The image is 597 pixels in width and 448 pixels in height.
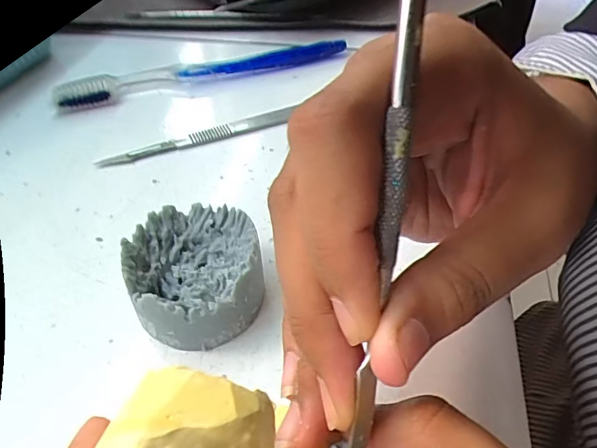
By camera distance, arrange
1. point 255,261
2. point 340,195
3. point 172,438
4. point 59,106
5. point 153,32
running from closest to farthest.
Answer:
point 172,438
point 340,195
point 255,261
point 59,106
point 153,32

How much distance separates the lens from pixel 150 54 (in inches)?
15.15

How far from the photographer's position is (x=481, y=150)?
0.116 meters

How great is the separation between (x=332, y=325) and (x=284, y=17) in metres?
0.308

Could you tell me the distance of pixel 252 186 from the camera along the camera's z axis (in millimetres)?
245

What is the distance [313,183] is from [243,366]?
0.346 ft

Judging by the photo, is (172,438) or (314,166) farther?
(314,166)

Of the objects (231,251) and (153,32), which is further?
(153,32)

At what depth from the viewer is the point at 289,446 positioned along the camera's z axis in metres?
0.104

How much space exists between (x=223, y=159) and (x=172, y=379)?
0.198 meters

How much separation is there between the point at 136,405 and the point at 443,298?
0.202 feet

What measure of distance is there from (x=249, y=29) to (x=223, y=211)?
221 millimetres

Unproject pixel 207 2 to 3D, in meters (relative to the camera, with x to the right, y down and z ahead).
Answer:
(-0.074, -0.179, 0.396)

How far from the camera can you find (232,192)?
24.2 centimetres

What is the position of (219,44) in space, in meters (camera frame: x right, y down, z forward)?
(-0.060, -0.136, 0.371)

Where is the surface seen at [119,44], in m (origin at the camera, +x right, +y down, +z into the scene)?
(-0.139, -0.140, 0.382)

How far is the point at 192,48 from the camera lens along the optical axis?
14.84 inches

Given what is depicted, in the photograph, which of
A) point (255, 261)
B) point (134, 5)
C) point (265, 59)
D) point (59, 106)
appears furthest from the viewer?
point (134, 5)

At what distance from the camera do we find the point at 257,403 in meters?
0.073

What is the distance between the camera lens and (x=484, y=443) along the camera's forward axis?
9.8cm

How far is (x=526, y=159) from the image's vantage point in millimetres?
118

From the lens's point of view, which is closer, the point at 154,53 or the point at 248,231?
the point at 248,231

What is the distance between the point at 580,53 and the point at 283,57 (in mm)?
172
